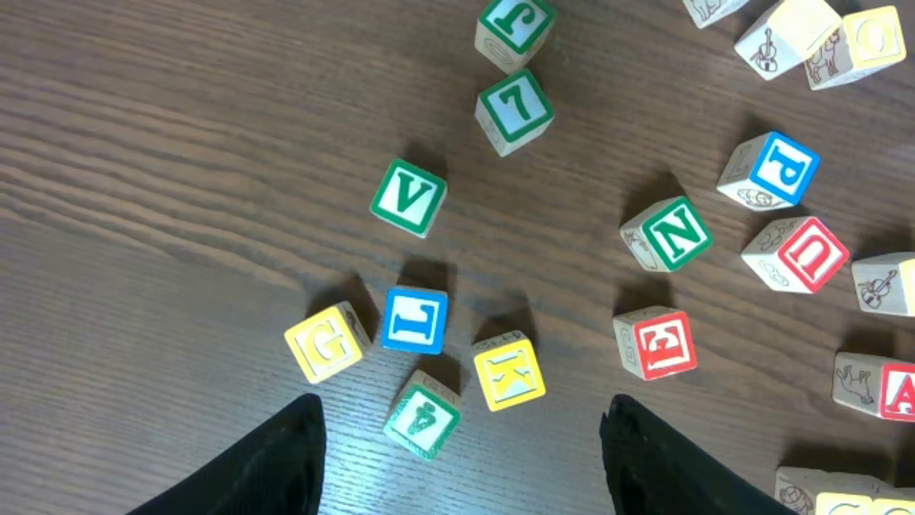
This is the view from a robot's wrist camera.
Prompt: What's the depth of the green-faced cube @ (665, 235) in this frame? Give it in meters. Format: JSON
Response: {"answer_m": 0.237}

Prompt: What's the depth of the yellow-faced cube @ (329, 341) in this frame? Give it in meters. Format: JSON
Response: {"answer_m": 0.231}

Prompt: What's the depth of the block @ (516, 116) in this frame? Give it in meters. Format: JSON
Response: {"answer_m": 0.236}

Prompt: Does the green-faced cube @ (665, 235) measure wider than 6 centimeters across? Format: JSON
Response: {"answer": false}

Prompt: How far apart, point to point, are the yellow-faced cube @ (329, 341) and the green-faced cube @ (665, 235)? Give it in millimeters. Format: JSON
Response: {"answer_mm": 178}

